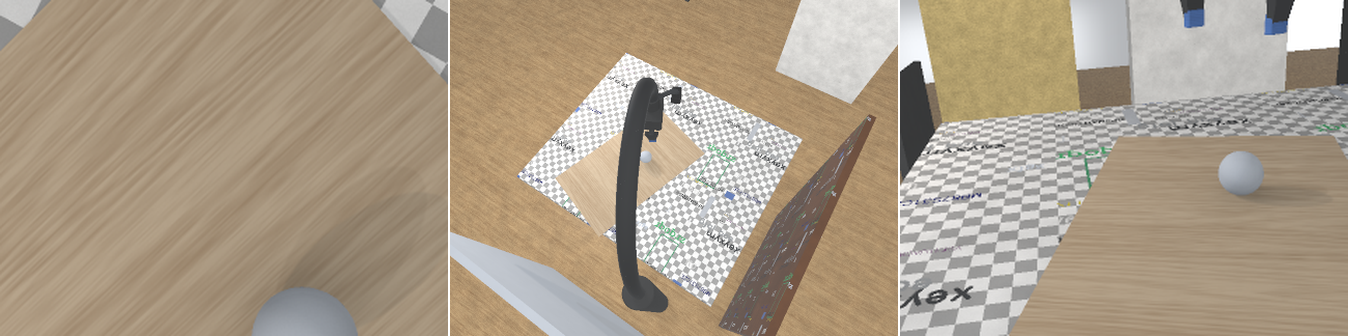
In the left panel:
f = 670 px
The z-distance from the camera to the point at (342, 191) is 10.8 in.
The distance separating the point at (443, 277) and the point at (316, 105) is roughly 3.5 in.
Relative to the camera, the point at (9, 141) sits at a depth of 10.1 in.
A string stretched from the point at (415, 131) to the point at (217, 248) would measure 3.6 in.
